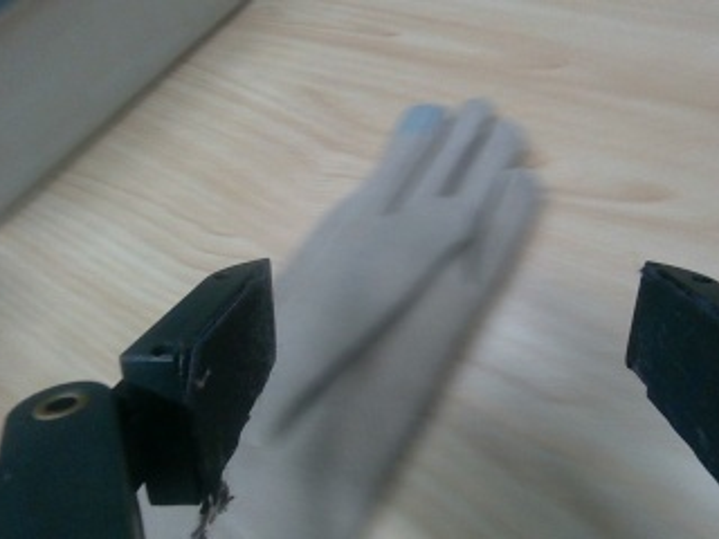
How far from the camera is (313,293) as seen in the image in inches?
7.90

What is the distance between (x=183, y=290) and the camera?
0.219 metres

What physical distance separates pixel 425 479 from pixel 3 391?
17.9 centimetres

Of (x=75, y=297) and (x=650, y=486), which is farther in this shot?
(x=75, y=297)

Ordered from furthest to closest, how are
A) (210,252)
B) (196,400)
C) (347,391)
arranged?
1. (210,252)
2. (347,391)
3. (196,400)

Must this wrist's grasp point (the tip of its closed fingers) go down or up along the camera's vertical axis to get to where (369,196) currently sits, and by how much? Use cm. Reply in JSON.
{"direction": "up", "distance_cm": 3.9}

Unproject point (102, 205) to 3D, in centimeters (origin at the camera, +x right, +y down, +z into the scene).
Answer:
(-13.1, -3.3, 26.3)

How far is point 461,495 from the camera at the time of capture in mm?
147

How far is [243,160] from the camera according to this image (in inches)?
10.03

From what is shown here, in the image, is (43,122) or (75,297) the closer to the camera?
(75,297)

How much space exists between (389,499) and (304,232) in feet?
0.380

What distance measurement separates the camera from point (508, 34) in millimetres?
258

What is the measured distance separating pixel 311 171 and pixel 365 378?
110mm

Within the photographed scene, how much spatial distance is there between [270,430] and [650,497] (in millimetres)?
122

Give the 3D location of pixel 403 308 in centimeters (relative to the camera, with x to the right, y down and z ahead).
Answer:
(1.7, 1.5, 18.6)

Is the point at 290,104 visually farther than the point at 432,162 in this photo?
Yes

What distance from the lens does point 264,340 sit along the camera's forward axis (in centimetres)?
9.7

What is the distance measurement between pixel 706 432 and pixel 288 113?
0.242 m

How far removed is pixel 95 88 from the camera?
0.282 metres

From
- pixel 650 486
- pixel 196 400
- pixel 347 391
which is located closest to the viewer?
pixel 196 400

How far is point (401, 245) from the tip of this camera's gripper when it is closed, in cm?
9.2

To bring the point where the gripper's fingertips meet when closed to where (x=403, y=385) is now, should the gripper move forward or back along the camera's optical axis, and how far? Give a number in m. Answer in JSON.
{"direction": "forward", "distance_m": 0.060}

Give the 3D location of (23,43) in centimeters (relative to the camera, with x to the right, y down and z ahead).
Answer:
(-15.8, -10.7, 24.6)

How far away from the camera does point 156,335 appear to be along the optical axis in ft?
0.237

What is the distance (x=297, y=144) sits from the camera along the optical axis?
25.1 cm

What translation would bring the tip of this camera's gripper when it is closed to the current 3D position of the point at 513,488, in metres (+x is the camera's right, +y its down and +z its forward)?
(0.028, 0.060, 0.033)

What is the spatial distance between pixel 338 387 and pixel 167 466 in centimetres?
10.7
